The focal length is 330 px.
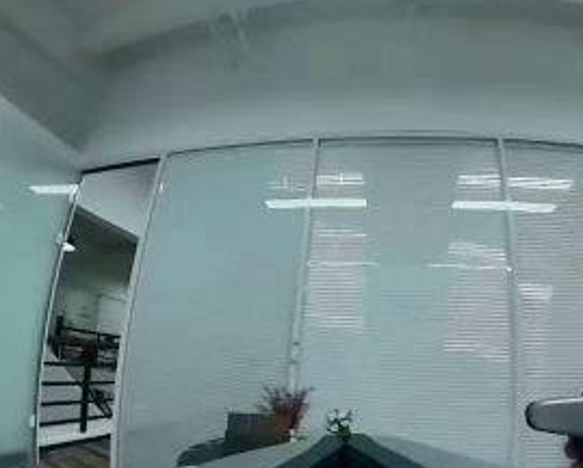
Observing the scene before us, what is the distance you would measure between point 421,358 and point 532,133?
57.14 inches

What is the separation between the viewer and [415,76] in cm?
194.9

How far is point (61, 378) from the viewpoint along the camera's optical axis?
2.60 metres

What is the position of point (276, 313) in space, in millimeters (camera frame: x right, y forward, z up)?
(-84, 1669, -408)

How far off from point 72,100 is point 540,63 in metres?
3.55

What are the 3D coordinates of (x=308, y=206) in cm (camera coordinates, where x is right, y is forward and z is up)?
(9.5, 184.0, 15.3)

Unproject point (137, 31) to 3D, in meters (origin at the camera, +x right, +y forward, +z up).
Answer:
(-1.253, 2.411, 1.634)

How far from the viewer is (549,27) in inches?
72.03

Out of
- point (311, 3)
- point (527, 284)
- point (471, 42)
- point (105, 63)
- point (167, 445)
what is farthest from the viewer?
point (105, 63)

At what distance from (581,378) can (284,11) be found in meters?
3.14

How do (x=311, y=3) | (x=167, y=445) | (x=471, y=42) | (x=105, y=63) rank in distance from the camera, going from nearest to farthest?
(x=167, y=445), (x=471, y=42), (x=311, y=3), (x=105, y=63)

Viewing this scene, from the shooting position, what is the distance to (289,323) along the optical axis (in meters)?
1.63

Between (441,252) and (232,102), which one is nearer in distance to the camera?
(441,252)

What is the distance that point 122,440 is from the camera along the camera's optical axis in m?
1.67

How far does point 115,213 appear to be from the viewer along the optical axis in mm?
2946

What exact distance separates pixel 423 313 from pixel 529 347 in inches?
21.38

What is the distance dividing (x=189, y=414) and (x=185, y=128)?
187.9 centimetres

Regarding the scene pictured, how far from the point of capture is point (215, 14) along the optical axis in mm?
2238

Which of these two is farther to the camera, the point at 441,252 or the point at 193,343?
the point at 193,343

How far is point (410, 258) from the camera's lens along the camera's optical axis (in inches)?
61.20

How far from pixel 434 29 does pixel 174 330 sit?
264.3cm

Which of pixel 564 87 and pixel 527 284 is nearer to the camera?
pixel 527 284

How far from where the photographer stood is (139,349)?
184.0 centimetres
